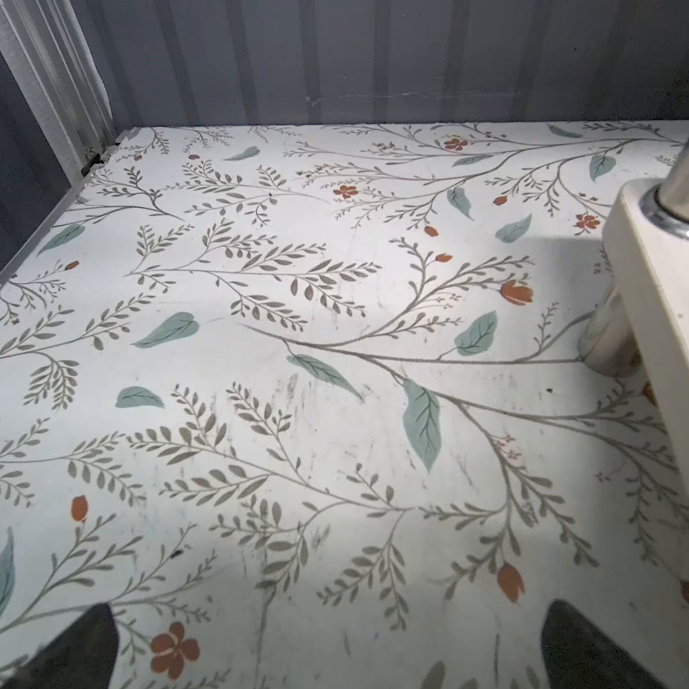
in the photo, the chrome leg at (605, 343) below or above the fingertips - Above
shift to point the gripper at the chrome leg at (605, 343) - Right: 12 cm, then up: 2 cm
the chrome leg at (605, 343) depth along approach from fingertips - 10 cm
